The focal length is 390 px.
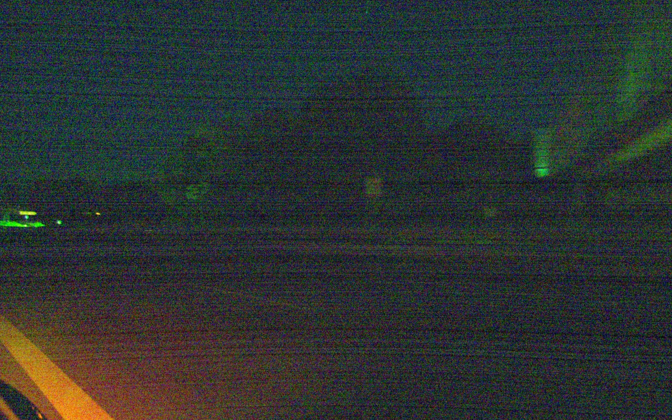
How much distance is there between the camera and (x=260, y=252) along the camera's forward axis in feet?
49.1

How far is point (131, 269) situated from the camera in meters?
12.3

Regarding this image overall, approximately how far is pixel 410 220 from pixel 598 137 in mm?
14335

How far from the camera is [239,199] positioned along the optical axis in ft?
159

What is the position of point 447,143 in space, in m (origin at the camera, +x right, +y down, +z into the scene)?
(10.15, -5.84, 35.52)

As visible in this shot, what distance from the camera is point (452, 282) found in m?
9.03

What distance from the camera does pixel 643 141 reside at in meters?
15.8

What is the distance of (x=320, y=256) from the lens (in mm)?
12993

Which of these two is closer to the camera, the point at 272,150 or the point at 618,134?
the point at 618,134

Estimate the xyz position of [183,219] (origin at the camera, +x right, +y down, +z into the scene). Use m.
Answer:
(-23.43, 1.47, 59.61)

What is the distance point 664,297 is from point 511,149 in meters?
31.8

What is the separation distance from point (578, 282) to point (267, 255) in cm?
989

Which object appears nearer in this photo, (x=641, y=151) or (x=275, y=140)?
(x=641, y=151)

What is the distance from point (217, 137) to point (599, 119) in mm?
41794

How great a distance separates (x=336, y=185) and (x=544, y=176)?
1986 cm

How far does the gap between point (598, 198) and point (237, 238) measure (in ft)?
95.3

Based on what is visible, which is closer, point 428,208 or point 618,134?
point 618,134

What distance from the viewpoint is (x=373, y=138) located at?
3248 centimetres

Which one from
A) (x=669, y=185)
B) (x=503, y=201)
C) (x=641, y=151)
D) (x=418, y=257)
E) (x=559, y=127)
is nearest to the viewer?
(x=418, y=257)

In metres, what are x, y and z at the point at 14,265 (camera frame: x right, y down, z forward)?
(-11.66, 1.95, 14.08)

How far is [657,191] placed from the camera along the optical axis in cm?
2733

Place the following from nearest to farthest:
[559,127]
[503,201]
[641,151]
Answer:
1. [641,151]
2. [503,201]
3. [559,127]

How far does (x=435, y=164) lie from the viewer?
1442 inches
